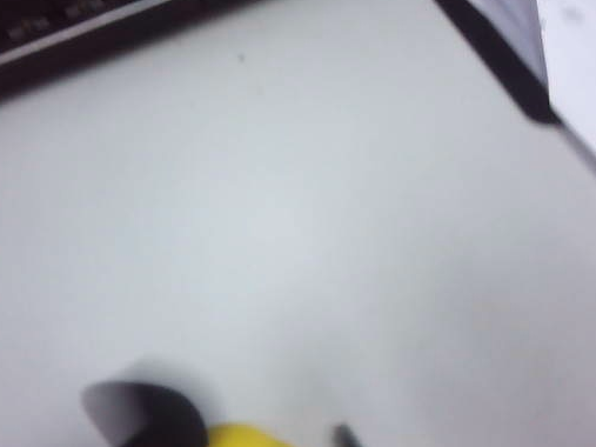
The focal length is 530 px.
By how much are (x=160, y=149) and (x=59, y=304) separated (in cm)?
7.1

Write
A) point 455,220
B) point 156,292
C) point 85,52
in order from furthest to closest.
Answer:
point 85,52, point 455,220, point 156,292

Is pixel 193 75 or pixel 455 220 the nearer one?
pixel 455 220

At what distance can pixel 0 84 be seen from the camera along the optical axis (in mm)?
216

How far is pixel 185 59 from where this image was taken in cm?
24.3

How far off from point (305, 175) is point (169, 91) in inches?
2.90

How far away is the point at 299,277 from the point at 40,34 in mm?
139

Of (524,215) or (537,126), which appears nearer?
(524,215)

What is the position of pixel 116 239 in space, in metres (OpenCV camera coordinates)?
(-0.062, 0.005, 0.183)

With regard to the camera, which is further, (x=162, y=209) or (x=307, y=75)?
(x=307, y=75)

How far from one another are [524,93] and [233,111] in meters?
0.133

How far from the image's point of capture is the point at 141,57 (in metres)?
0.242

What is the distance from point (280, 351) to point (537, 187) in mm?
122

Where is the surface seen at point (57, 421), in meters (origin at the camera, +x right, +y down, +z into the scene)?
(-0.066, 0.054, 0.147)

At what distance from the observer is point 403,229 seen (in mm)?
194

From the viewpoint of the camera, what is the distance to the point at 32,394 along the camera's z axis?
0.151 metres

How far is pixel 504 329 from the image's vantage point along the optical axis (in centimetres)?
17.3

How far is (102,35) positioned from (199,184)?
0.085 meters

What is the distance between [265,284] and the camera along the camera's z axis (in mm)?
177

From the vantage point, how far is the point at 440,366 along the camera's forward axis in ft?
0.539

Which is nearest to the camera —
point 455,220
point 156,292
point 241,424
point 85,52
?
point 241,424

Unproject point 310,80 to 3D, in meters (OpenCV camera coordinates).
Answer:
(0.006, -0.064, 0.240)

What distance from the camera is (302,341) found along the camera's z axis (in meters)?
0.166
